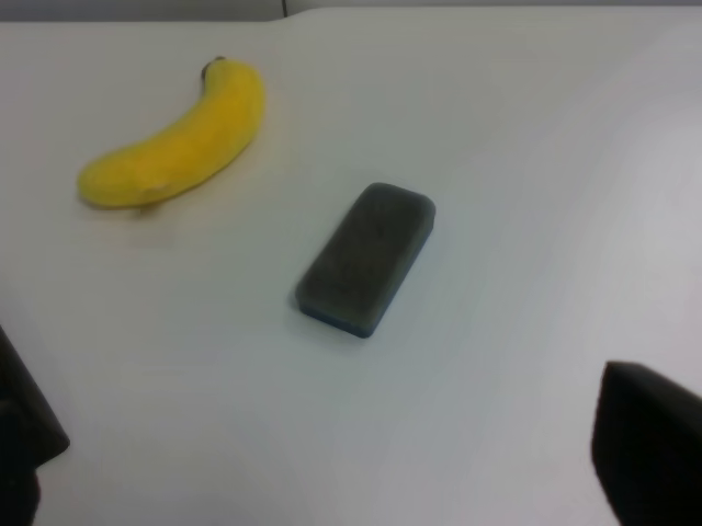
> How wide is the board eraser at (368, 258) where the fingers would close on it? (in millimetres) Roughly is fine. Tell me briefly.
Around 56 millimeters, I'd say.
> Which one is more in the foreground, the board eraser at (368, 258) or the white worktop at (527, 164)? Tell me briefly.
The board eraser is the nearer one.
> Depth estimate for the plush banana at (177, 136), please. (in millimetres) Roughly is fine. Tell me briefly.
Somewhere near 489 millimeters.
